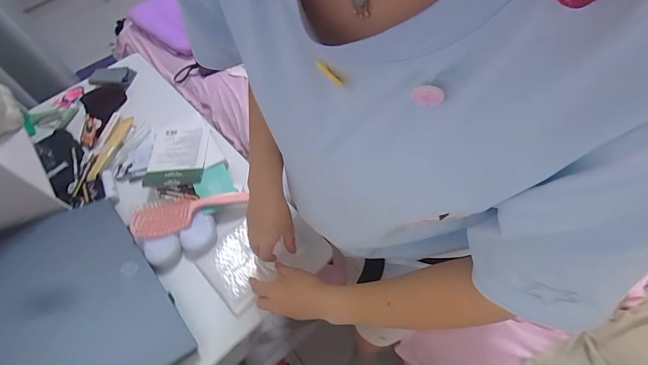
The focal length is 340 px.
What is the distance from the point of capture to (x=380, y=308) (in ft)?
1.235

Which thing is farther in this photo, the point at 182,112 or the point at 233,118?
the point at 233,118

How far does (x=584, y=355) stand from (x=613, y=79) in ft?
2.177

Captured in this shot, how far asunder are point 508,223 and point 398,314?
187mm

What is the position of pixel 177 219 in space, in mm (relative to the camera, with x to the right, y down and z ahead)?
(-262, 66, 605)

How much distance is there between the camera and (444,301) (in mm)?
341

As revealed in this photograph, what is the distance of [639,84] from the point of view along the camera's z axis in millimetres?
133

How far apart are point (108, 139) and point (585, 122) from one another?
0.851 meters

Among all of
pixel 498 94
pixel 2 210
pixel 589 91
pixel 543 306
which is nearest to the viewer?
pixel 589 91

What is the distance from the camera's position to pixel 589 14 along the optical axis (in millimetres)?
135

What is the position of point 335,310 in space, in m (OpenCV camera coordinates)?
(0.014, 0.155, 0.410)

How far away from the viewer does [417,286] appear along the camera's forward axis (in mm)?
364

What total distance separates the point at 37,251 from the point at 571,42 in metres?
0.724

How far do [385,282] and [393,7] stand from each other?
0.299m

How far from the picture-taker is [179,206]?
0.626 meters

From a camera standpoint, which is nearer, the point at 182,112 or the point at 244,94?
the point at 182,112

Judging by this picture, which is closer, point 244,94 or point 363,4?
point 363,4

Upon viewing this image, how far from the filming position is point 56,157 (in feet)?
2.339

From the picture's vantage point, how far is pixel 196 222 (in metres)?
0.604

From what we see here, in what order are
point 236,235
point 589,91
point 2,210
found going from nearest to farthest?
point 589,91
point 236,235
point 2,210

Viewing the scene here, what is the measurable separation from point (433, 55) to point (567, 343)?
2.219 ft

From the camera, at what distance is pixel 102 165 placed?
70.9 cm

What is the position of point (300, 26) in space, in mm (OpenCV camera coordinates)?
(-16, -104, 225)
